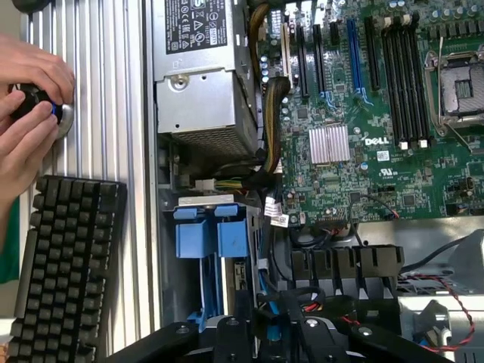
the square finned silver heatsink at (328, 140) grip opening: 4.2cm
deeper object, the black keyboard at (69, 268) vs the grey power-supply box at (204, 76): The black keyboard
